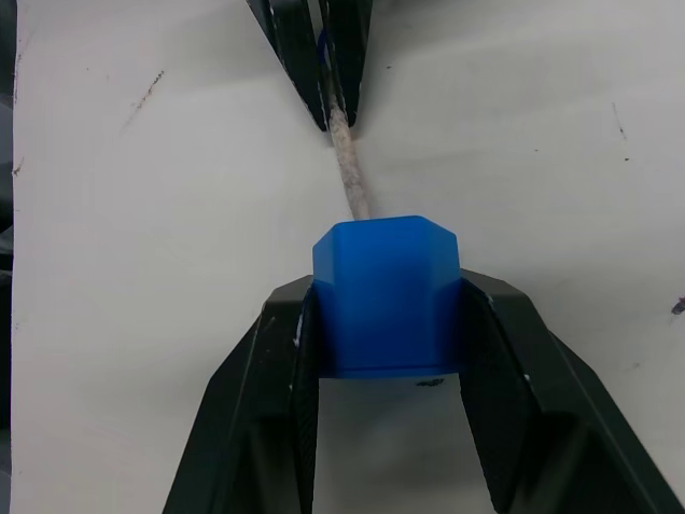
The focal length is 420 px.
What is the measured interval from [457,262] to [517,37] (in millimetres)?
81

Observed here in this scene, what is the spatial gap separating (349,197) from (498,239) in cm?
3.9

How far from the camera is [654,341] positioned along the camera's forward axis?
3.77 inches

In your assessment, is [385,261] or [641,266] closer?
[385,261]

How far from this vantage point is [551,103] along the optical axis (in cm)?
11.6

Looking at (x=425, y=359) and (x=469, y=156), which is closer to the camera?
(x=425, y=359)

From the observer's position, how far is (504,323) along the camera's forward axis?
2.69 inches

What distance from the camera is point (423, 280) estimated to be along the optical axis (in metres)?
0.076

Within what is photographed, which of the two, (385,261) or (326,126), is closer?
(385,261)

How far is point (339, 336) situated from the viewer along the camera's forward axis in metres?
0.077

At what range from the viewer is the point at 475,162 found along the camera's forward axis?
112mm

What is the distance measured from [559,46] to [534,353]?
0.333 feet

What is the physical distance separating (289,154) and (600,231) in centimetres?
8.4

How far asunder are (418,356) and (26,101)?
0.146 metres

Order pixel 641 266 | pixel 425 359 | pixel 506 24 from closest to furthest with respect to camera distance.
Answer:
pixel 425 359 < pixel 641 266 < pixel 506 24

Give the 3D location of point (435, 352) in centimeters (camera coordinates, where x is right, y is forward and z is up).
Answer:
(1.6, 7.3, -1.6)

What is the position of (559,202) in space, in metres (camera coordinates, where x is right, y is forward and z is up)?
(0.056, 0.107, 0.014)

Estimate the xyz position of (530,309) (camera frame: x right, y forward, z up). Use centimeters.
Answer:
(3.2, 7.1, -0.9)

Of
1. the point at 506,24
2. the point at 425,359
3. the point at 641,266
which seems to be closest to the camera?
the point at 425,359

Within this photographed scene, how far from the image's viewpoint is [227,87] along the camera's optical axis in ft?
0.417

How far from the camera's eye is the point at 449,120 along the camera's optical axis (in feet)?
0.383

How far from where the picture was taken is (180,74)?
0.430ft

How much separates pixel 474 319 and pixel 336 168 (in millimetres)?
58
